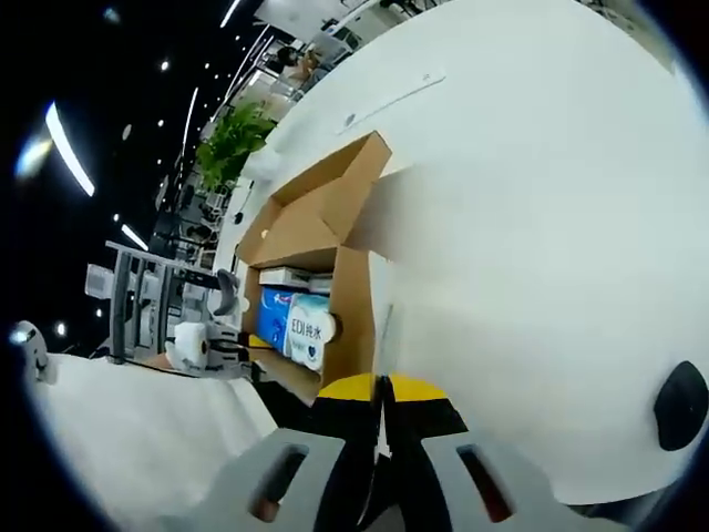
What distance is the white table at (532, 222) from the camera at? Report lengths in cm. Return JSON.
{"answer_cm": 17.3}
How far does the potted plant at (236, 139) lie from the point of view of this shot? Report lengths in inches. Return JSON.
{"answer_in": 23.0}
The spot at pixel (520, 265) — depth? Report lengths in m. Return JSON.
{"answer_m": 0.176}
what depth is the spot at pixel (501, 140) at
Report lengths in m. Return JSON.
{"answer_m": 0.205}
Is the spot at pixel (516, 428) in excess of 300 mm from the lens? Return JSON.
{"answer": false}
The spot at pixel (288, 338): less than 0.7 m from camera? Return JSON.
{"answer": true}
